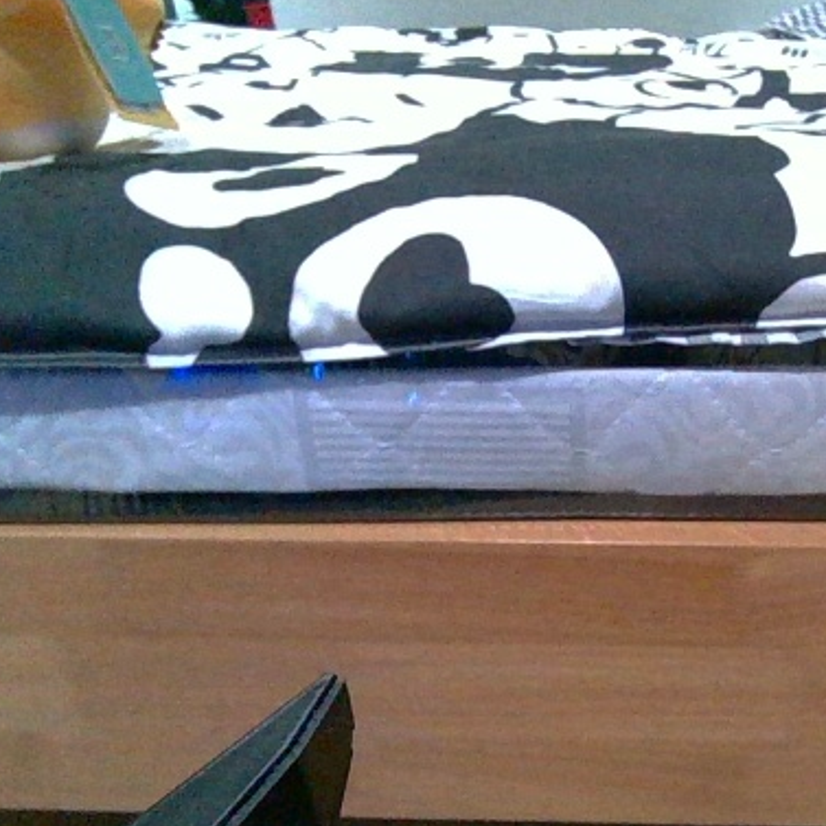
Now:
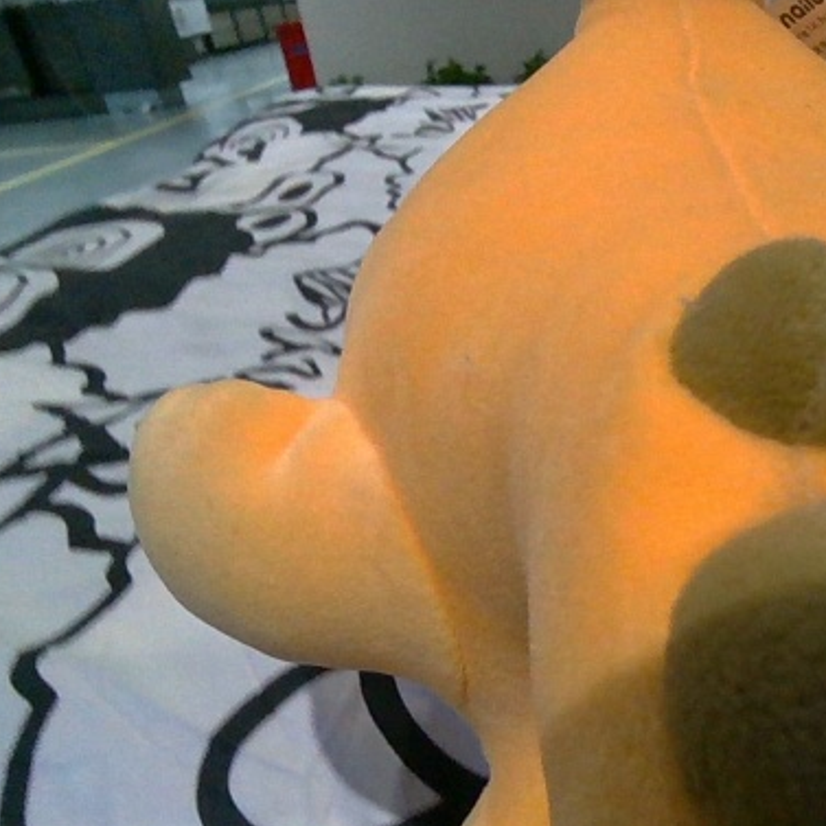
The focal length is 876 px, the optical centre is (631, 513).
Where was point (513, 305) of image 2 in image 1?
out of view
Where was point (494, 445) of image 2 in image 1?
out of view
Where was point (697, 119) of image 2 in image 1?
out of view
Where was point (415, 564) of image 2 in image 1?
out of view
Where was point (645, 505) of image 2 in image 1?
out of view
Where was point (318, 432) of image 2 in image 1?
out of view
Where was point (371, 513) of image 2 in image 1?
out of view
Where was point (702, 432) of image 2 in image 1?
out of view
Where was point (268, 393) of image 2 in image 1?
out of view
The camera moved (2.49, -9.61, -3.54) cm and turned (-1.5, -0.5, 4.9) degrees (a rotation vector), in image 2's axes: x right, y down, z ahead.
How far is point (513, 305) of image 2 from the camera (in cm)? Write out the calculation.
Match in image 1: out of view, so can't triangulate
Depth by eye ≈ 9.8 cm
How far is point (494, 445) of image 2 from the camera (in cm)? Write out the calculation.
Match in image 1: out of view, so can't triangulate
Depth by eye ≈ 9.6 cm
